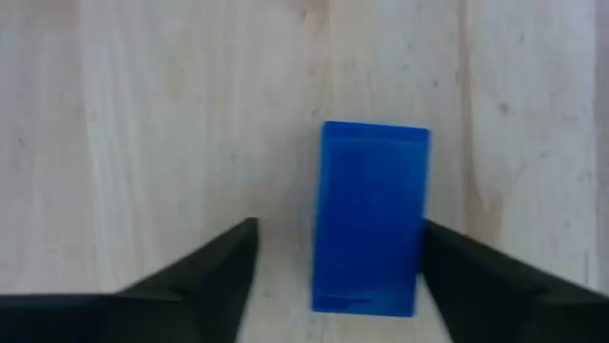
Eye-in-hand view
Prompt: Camera distance of the spot at (396,100)? Roughly is fine.
Response: 10 centimeters

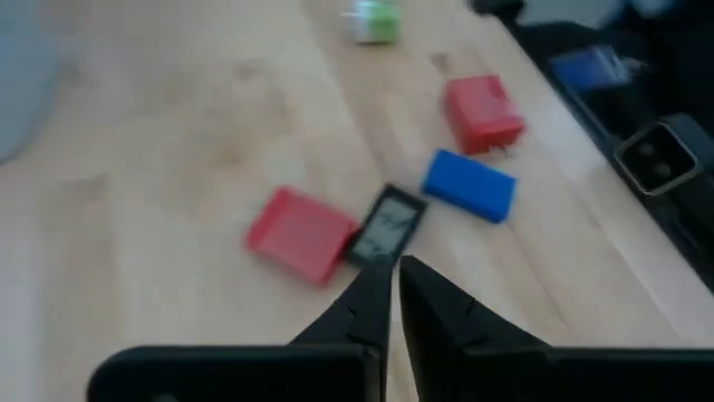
Prompt: Camera distance of the spot at (171,131)? Roughly is fine.
Response: 27 centimeters

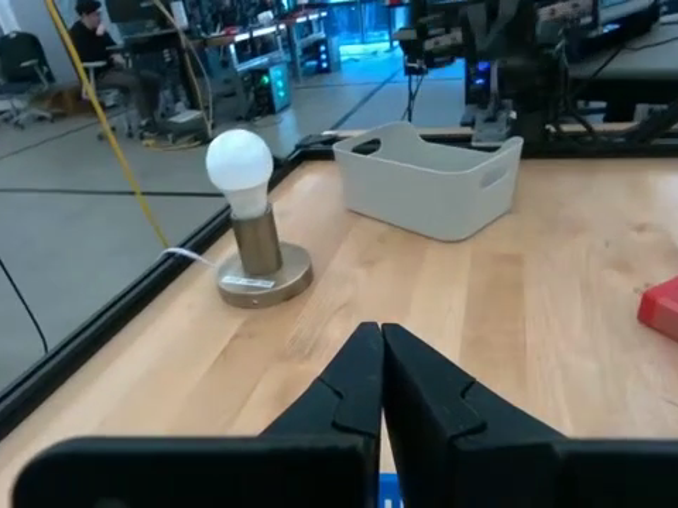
Prompt: Camera distance of the spot at (34,78)? Roughly is fine.
Response: 495 centimeters

